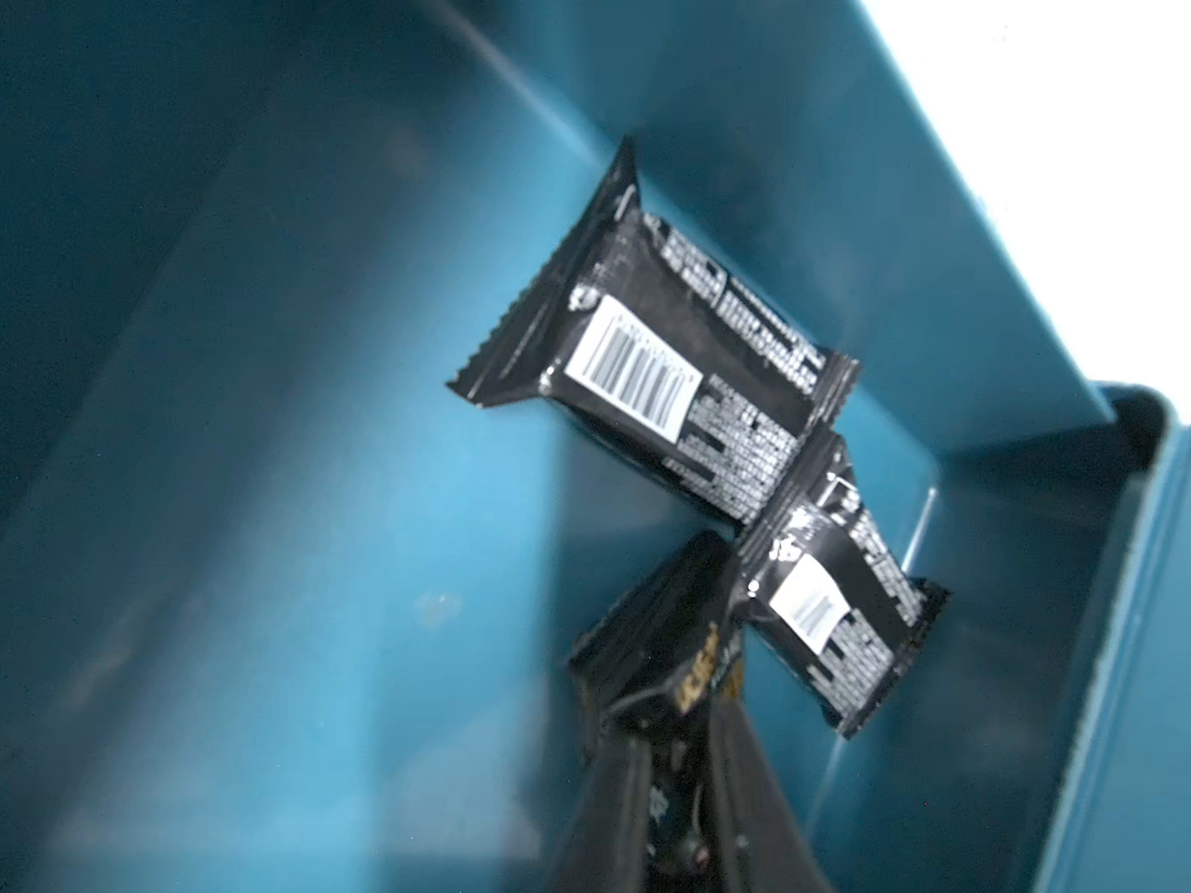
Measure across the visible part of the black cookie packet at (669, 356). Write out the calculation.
Actual span: about 7.0 cm
Opposite edges: (544, 266), (797, 449)
Span in the image = sqrt((797 - 544)^2 + (449 - 266)^2) = 312 px
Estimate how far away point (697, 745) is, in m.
0.083
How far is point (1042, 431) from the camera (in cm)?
12.3
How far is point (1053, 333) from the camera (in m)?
0.091
